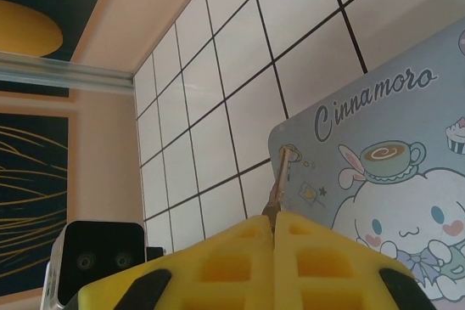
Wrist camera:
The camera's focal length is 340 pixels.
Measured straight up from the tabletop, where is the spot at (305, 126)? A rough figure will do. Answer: 3 in.
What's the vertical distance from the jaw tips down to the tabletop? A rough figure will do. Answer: 7 in.
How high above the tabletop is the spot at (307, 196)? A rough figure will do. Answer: 3 in.
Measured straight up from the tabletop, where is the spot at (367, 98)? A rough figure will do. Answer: 3 in.
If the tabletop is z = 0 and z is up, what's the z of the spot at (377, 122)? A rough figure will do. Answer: 3 in.
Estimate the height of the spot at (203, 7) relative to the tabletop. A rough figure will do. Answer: 0 in.
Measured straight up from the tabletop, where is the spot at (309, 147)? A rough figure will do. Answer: 3 in.
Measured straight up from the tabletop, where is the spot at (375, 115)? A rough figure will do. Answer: 3 in.
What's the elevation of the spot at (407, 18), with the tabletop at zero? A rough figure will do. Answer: 0 in.
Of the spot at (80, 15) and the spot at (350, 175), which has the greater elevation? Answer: The spot at (80, 15).
